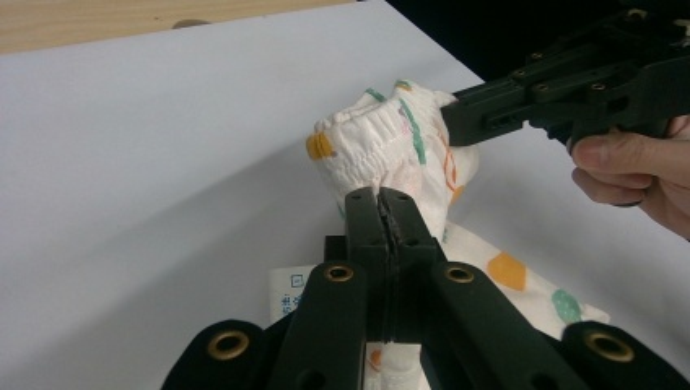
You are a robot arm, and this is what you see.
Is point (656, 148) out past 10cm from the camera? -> yes
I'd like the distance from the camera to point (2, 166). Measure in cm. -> 16.3cm
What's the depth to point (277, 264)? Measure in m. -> 0.185m
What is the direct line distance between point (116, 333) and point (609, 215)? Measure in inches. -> 15.9in
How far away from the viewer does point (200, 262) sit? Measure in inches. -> 6.7in
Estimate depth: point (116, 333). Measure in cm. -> 14.1cm
